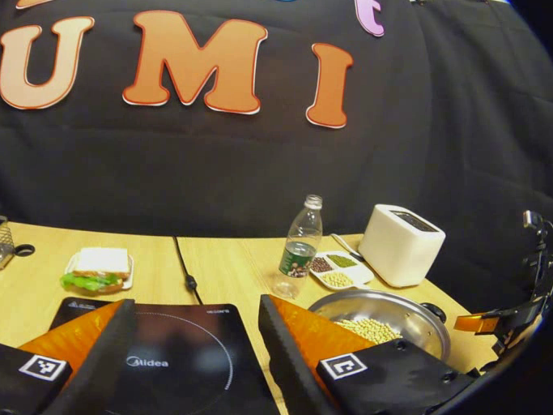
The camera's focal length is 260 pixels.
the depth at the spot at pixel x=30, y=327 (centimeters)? approximately 22.3 centimeters
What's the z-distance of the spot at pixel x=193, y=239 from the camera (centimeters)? approximately 65.8 centimeters
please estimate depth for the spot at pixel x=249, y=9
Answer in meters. approximately 0.503 meters
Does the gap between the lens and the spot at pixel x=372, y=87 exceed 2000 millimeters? no
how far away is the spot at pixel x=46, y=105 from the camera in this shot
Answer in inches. approximately 16.5 inches
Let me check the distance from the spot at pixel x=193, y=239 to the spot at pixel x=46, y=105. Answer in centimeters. approximately 58.6 centimeters
